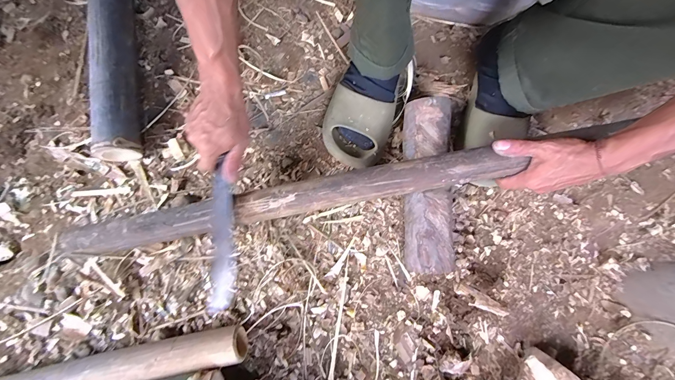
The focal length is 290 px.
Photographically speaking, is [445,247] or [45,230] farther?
[45,230]

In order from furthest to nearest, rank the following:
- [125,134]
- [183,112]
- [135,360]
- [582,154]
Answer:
1. [183,112]
2. [125,134]
3. [135,360]
4. [582,154]

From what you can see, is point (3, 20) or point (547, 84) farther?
point (3, 20)

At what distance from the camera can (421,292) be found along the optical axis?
1.546 feet

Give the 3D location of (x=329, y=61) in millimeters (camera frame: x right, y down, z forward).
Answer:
(-16, -242, 547)

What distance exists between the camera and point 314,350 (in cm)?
45.2

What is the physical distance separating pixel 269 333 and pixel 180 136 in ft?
1.224

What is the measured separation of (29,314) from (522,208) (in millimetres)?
812

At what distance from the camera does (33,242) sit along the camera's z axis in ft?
1.602

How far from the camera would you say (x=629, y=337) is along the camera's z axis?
0.428m

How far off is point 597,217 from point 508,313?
0.218 metres

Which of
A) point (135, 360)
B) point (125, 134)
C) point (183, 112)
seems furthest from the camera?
point (183, 112)

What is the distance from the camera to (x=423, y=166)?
15.96 inches

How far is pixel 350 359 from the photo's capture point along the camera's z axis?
44.6cm

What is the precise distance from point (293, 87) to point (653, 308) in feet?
2.176

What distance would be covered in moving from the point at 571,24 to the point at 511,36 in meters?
0.101

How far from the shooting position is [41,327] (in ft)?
1.484

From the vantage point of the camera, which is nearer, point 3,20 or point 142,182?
point 142,182

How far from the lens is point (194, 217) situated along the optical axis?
422mm

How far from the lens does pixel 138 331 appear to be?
44.1 centimetres

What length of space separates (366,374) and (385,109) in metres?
0.411

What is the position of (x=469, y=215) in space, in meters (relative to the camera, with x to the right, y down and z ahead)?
(0.221, 0.043, 0.485)

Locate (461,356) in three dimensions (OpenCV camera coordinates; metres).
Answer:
(0.186, 0.249, 0.435)
